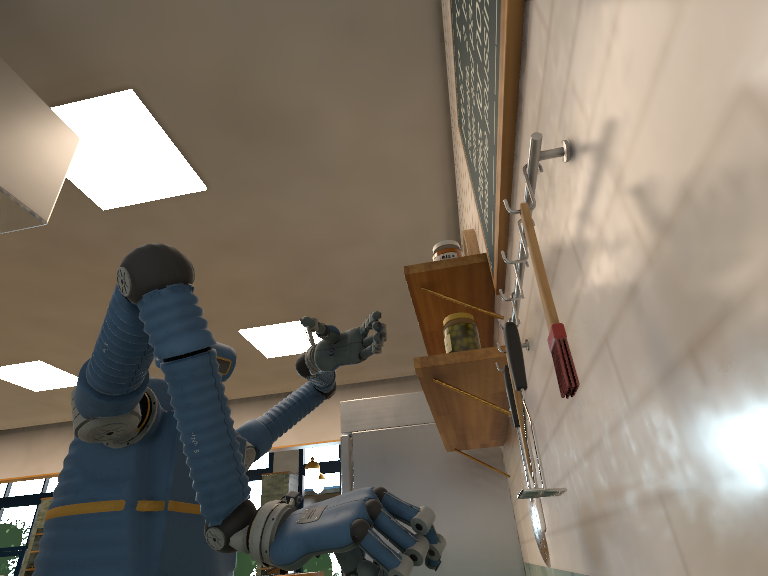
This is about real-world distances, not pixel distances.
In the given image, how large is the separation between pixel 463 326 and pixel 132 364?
0.775m

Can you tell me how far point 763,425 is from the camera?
9.63 inches

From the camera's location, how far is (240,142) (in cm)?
217.8

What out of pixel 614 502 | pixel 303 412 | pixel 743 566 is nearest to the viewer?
pixel 743 566

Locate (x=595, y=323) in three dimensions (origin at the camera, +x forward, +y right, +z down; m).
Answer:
(0.499, 0.231, 0.039)

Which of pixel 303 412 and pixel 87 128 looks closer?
pixel 303 412

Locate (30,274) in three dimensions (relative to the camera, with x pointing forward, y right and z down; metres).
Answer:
(2.969, -2.297, -0.088)

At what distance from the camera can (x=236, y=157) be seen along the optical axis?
7.396ft

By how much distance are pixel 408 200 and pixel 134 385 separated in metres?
1.947

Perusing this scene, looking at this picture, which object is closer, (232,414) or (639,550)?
(639,550)

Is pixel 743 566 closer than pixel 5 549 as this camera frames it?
Yes

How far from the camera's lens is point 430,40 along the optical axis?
181.4 cm

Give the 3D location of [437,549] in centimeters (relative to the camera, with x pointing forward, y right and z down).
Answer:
(63.2, 7.4, 36.2)

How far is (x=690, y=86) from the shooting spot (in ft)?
0.857

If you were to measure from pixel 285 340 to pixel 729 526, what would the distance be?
3.911 m

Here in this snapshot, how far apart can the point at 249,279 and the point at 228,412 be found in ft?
8.478

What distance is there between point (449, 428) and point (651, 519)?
1.307 meters

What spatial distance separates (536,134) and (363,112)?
174.7cm

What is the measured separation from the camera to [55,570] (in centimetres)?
90.6

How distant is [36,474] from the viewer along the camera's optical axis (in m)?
5.349

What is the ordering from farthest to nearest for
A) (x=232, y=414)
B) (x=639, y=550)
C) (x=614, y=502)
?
(x=232, y=414) → (x=614, y=502) → (x=639, y=550)

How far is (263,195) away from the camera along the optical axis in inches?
98.21

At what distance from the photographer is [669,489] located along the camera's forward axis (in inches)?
14.81
